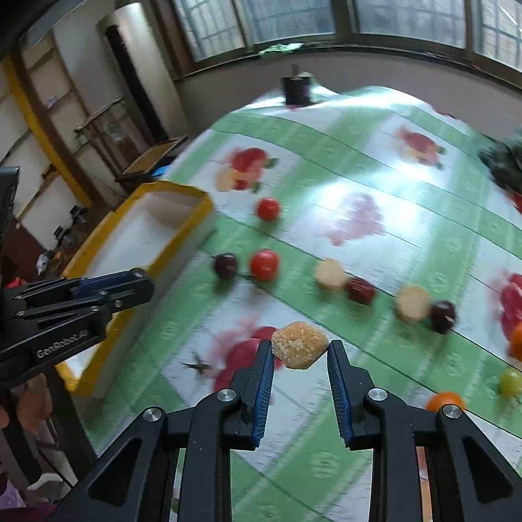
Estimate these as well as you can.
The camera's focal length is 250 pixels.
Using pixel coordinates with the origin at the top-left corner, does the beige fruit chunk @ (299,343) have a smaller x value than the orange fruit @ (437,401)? yes
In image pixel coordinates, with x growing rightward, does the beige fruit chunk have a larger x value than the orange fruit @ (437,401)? no
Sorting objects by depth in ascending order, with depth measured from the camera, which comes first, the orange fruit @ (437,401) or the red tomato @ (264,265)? the orange fruit
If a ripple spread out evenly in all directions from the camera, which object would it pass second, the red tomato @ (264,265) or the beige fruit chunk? the red tomato
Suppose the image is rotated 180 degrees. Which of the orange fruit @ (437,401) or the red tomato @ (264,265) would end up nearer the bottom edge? the red tomato
